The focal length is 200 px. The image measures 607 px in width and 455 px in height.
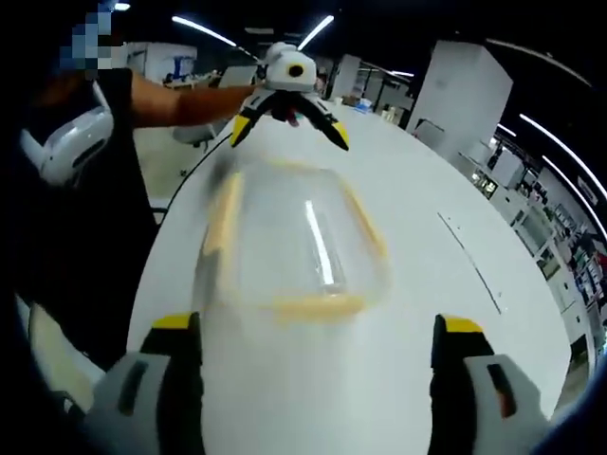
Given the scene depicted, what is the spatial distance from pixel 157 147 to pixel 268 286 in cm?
292.5

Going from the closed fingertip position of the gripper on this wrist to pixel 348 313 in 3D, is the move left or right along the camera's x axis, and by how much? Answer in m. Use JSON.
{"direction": "right", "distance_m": 0.027}

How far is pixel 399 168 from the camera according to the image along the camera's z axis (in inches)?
23.48

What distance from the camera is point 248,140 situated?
1.659 feet

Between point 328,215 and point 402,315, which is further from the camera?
point 328,215

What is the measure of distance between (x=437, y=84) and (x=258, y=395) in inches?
144.92

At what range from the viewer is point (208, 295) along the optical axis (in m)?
0.187

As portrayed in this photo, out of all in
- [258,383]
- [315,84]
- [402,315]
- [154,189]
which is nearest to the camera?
[258,383]

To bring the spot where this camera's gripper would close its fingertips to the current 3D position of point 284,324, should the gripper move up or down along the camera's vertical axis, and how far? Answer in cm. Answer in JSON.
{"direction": "down", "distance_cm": 4.1}

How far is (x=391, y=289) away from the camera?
0.799 feet

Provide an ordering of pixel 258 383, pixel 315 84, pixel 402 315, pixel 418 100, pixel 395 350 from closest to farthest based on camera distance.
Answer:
1. pixel 258 383
2. pixel 395 350
3. pixel 402 315
4. pixel 315 84
5. pixel 418 100

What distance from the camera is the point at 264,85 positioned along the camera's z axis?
25.8 centimetres

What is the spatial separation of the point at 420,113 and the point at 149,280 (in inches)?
145.12

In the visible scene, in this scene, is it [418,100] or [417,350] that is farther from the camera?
[418,100]

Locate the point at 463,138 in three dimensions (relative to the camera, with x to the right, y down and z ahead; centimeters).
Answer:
(214.5, -131.2, 204.9)

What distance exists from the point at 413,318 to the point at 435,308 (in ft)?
0.158

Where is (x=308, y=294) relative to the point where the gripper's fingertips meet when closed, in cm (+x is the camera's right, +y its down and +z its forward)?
(-1.7, 1.7, 9.0)

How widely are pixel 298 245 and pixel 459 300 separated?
0.276 meters

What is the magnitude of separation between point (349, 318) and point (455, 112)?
3.126m

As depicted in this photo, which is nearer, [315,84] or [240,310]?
[240,310]

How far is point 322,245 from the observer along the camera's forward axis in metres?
0.278

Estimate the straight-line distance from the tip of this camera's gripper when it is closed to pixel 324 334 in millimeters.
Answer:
79

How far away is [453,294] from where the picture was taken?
0.837ft

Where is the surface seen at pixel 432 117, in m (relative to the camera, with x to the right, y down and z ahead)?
(1.839, -1.750, 2.321)

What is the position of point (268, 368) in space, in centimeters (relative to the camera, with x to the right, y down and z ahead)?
(-4.2, 12.8, 14.9)

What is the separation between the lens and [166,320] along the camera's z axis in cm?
7.6

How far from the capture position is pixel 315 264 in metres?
0.250
